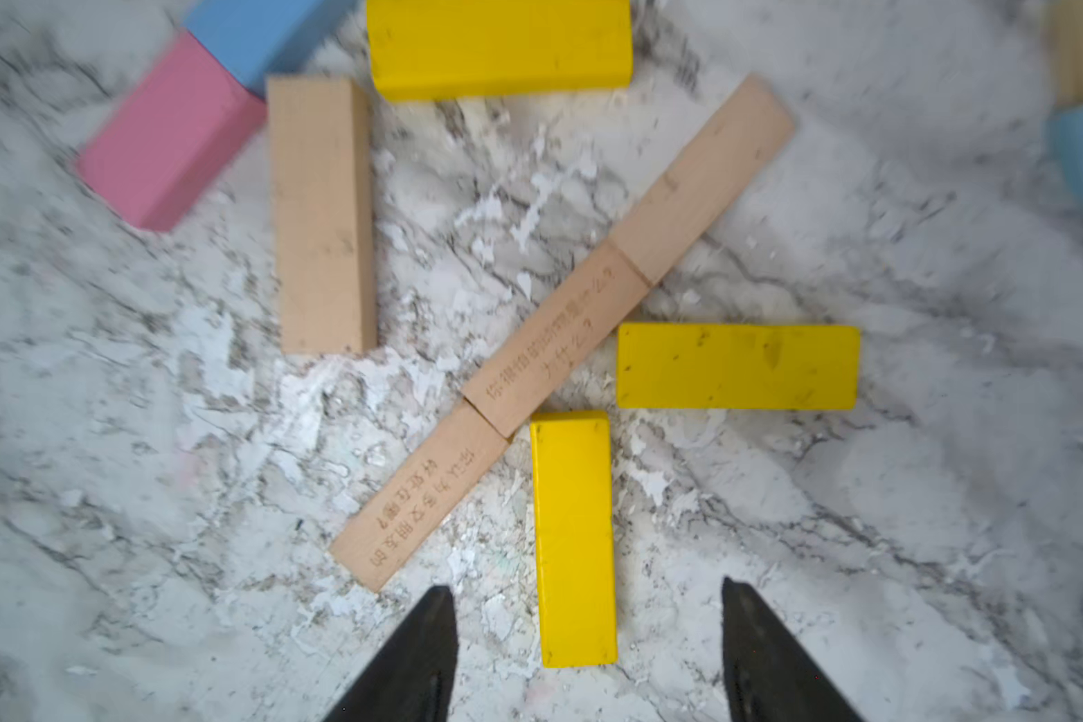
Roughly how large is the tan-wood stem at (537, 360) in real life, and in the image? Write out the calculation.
Actual size ≈ 22.8 cm
Edge pixels: (348, 568), (778, 97)
Size in pixels = √((778 - 348)² + (568 - 97)²) = 638 px
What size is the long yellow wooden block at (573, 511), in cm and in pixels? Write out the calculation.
Actual size ≈ 9.3 cm
Edge pixels: (570, 413), (578, 666)
Size in pixels = √((578 - 570)² + (666 - 413)²) = 253 px
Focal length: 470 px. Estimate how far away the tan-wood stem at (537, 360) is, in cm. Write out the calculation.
Depth = focal length × actual size / size in pixels = 470 × 22.8 / 638 = 16.8 cm
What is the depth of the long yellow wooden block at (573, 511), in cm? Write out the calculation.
Depth = focal length × actual size / size in pixels = 470 × 9.3 / 253 = 17.3 cm
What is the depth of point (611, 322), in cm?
17.4
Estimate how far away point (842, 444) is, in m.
0.194
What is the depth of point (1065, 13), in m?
0.179
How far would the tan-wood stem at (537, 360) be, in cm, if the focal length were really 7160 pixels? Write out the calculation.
Depth = focal length × actual size / size in pixels = 7160 × 22.8 / 638 = 255.9 cm
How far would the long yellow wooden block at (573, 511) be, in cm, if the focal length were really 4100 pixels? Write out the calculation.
Depth = focal length × actual size / size in pixels = 4100 × 9.3 / 253 = 150.7 cm
